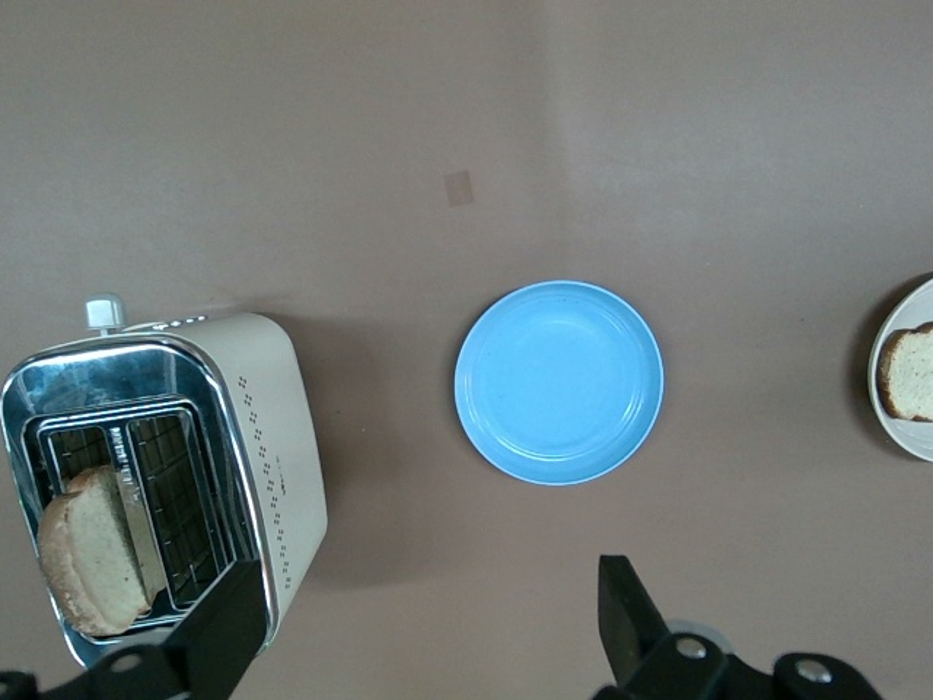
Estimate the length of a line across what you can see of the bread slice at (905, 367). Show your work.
Actual span ≈ 8.9 cm
Edges: (905, 330), (905, 419)
Span in the image = 419 - 330 = 89 px
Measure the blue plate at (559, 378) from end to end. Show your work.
Actual span ≈ 19.8 cm
Edges: (455, 382), (662, 382)
Span in the image = 662 - 455 = 207 px
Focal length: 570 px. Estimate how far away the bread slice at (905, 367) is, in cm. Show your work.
Depth = focal length · actual span / span in the image = 570 · 8.9 / 89 = 57.0 cm
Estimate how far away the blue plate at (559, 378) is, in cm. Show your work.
Depth = focal length · actual span / span in the image = 570 · 19.8 / 207 = 54.5 cm
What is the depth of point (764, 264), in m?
0.54
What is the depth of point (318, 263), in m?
0.53
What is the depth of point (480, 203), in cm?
52.7
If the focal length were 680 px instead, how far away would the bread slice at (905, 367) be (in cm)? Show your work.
Depth = focal length · actual span / span in the image = 680 · 8.9 / 89 = 68.0 cm
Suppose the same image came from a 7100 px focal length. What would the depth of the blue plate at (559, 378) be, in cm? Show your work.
Depth = focal length · actual span / span in the image = 7100 · 19.8 / 207 = 679.1 cm
